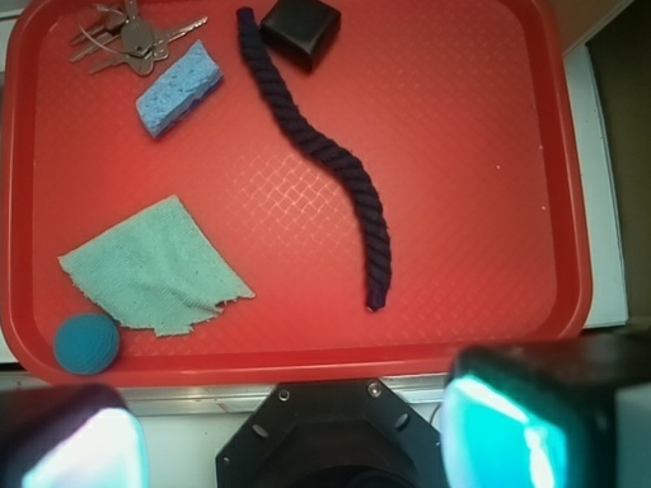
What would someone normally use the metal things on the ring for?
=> Opening locks
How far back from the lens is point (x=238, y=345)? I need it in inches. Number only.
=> 11.3
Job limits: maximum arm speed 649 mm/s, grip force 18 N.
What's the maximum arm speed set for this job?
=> 649 mm/s
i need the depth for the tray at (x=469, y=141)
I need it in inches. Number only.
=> 12.5
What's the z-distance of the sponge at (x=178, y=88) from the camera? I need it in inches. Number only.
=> 11.5
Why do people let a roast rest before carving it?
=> Resting helps the meat keep more of its juices when it is cut.
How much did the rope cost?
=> I can't tell that from the photo.
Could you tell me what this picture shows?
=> A red tray seen from above holds a set of keys, a blue sponge, a dark twisted rope, a black block, a green cloth and a blue ball, with parts of a gripper at the bottom edge.
